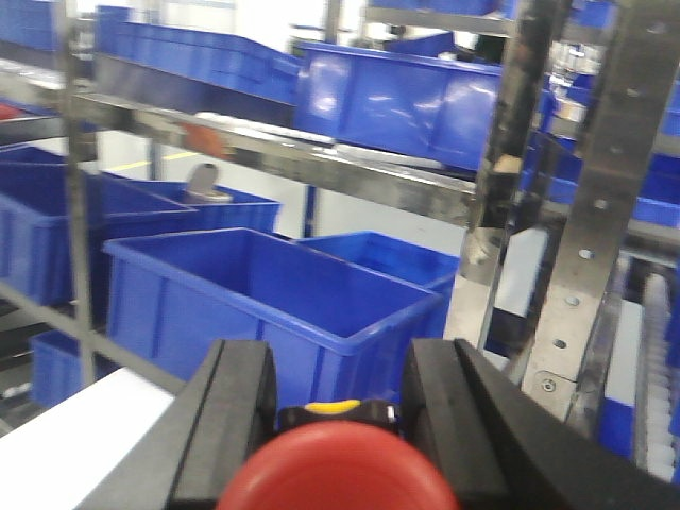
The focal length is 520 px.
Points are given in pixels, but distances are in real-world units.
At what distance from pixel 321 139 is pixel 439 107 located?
217mm

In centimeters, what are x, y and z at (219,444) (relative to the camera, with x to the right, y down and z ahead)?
(-2.0, 3.4, 8.8)

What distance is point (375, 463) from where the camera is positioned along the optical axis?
0.08 metres

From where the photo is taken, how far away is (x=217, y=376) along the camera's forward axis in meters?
0.11

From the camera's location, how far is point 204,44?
46.41 inches

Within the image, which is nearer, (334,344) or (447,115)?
(334,344)

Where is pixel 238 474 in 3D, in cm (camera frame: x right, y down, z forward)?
(-1.5, 3.5, 7.8)

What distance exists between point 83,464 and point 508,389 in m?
0.62

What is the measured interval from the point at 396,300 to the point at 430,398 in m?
0.85

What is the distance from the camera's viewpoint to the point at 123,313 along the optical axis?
845mm

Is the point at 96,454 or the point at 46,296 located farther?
the point at 46,296

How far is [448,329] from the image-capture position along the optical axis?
0.56 metres

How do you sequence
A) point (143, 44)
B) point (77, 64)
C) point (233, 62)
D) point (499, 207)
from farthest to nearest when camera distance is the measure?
point (143, 44) → point (233, 62) → point (77, 64) → point (499, 207)

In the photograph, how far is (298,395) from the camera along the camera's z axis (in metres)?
0.69

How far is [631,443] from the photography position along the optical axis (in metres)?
0.59

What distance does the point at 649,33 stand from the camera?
41.8cm

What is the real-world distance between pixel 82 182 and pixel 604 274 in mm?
735

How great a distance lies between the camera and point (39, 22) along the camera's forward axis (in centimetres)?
144.7

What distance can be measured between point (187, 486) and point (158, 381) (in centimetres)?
78.0

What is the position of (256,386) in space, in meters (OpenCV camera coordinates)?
(-0.016, 0.029, 0.104)

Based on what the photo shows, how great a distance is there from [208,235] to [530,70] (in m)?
0.72

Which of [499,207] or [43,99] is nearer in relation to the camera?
[499,207]

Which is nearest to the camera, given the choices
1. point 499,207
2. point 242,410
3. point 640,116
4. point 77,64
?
point 242,410
